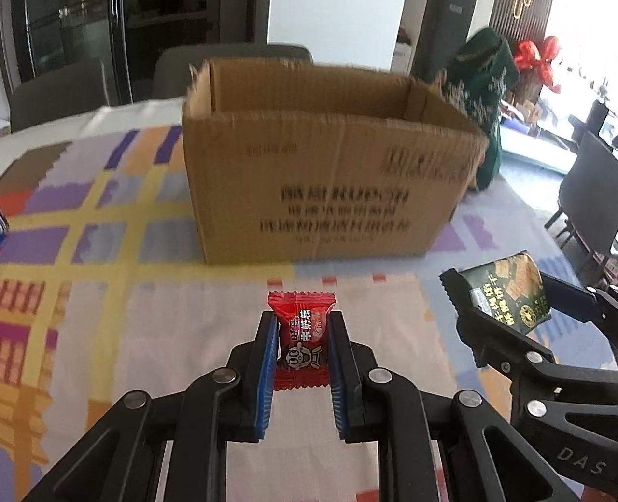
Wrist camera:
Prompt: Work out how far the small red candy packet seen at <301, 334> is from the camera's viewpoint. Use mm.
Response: 114 mm

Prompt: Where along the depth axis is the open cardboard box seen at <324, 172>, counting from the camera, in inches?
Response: 7.8 in

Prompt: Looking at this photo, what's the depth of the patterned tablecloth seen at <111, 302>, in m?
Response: 0.223 m

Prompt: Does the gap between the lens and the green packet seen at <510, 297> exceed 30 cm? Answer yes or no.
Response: no

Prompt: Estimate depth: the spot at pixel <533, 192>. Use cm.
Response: 193.9 cm

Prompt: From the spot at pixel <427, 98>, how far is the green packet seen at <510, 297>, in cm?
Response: 23.5 cm

